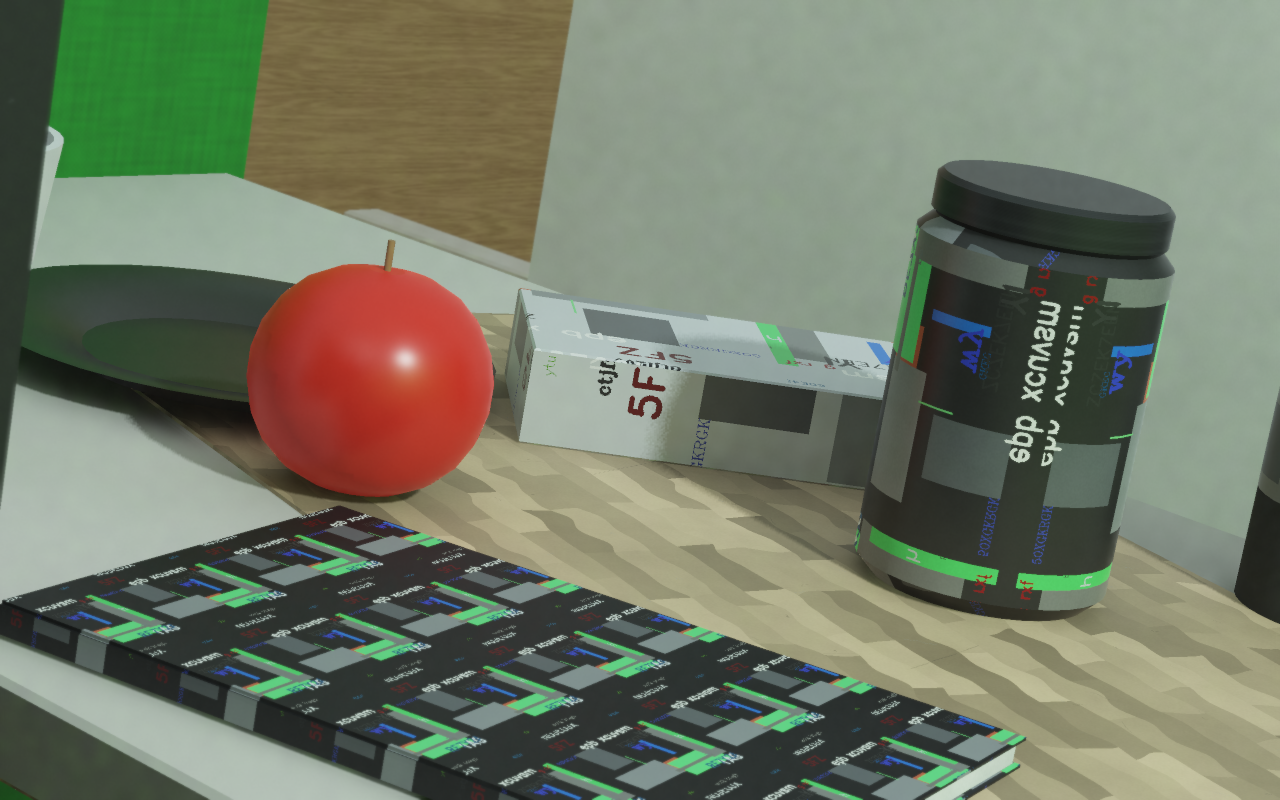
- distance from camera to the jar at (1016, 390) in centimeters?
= 102.4
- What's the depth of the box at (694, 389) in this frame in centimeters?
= 116.1
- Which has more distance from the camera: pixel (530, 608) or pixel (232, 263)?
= pixel (232, 263)
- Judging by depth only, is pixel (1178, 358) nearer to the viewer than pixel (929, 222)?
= No
